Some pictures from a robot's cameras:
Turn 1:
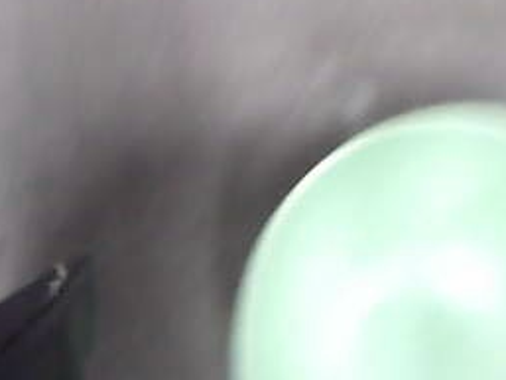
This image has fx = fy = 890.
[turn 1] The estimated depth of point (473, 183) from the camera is 31.7 cm.
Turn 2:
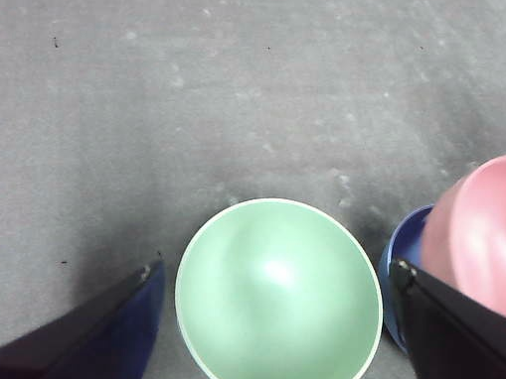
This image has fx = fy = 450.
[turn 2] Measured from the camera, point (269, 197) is 44.4 cm away.
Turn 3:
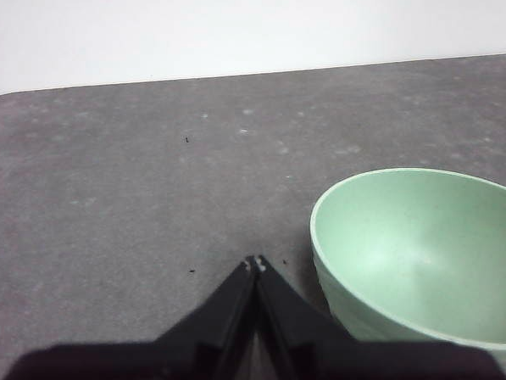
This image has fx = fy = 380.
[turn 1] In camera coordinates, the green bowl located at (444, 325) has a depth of 33.6 cm.
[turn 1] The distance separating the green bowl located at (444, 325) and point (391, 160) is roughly 7.5 cm.
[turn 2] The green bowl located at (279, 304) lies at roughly 38.1 cm from the camera.
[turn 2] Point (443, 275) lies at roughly 27.9 cm from the camera.
